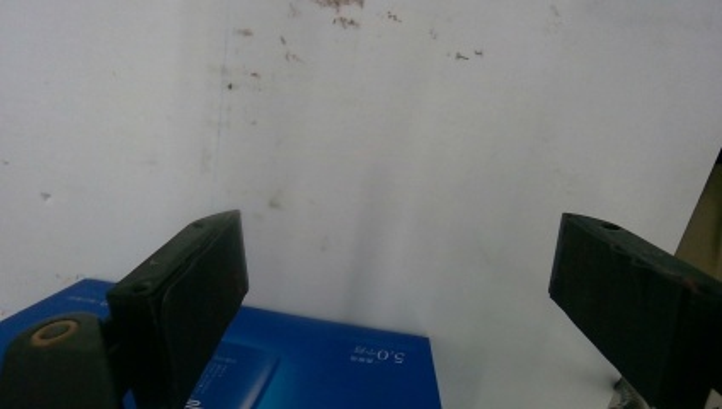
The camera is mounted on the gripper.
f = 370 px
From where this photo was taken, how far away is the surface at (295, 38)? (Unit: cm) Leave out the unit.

21.3

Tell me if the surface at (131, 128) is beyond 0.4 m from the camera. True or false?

false

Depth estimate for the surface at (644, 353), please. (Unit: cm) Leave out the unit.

6.5

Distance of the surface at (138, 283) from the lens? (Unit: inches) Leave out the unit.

2.5

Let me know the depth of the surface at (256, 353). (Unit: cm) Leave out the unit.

21.5

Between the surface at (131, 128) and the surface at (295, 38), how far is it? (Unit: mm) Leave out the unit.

119

